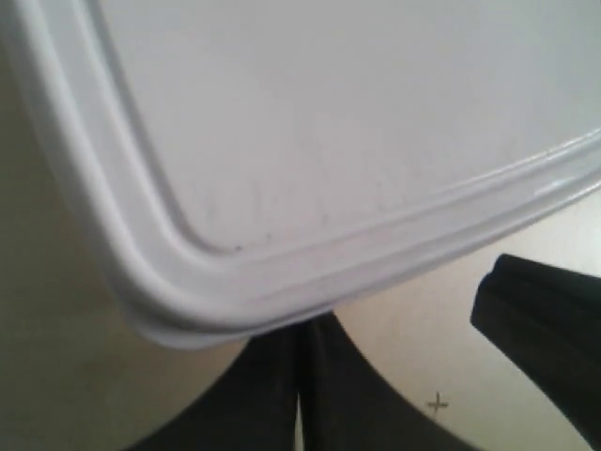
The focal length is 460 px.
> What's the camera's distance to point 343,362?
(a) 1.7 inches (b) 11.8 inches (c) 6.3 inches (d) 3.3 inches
d
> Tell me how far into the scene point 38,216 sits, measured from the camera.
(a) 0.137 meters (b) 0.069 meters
a
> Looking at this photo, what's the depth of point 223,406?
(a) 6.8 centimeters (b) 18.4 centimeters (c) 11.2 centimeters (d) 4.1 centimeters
a
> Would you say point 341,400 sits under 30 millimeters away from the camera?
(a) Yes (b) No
b
